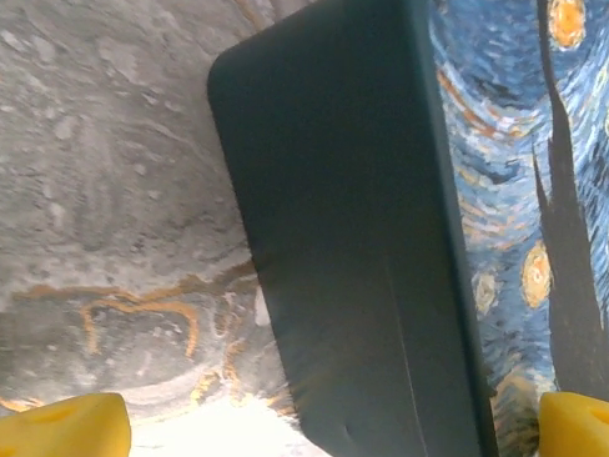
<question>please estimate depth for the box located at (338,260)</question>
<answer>10.1 centimeters</answer>
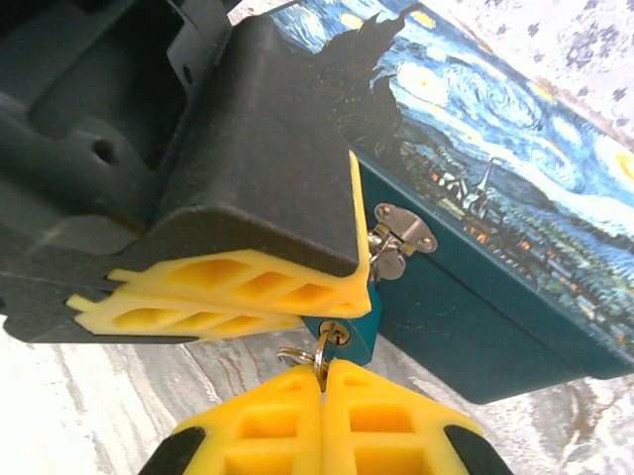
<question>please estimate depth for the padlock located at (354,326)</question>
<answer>10.7 centimeters</answer>
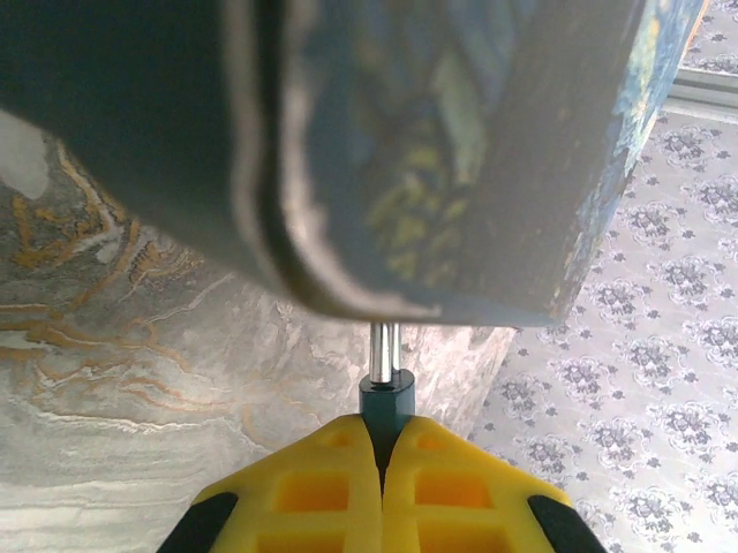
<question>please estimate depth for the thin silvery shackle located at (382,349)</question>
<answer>9.0 centimeters</answer>
